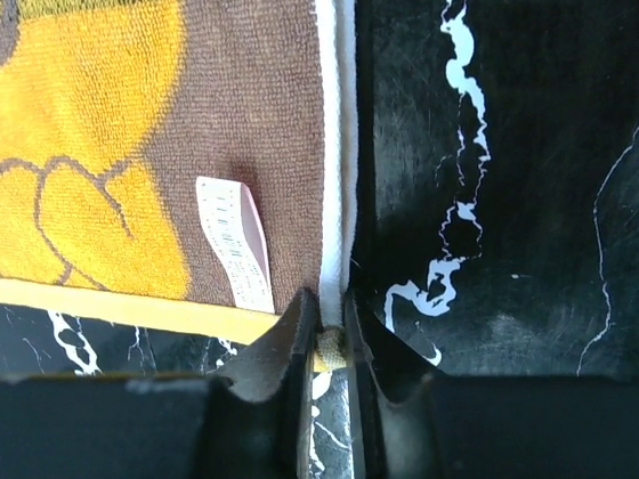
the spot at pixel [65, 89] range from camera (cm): 15
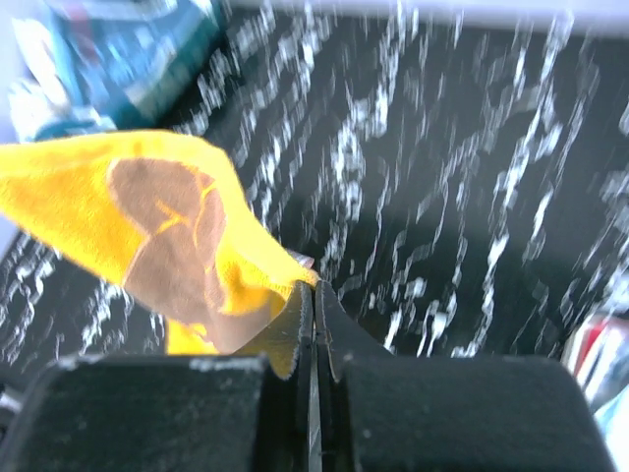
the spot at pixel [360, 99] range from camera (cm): 56
